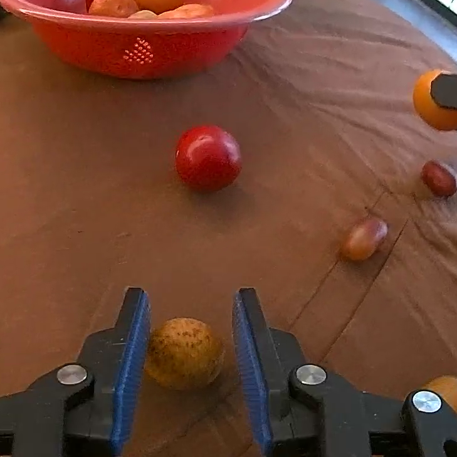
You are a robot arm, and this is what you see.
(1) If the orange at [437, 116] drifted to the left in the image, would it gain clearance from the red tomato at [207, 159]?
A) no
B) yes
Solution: A
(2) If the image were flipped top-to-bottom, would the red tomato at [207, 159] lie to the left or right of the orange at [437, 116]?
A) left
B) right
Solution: A
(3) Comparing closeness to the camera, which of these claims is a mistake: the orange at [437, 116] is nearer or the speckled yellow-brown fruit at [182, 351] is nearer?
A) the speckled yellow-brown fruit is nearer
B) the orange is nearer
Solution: B
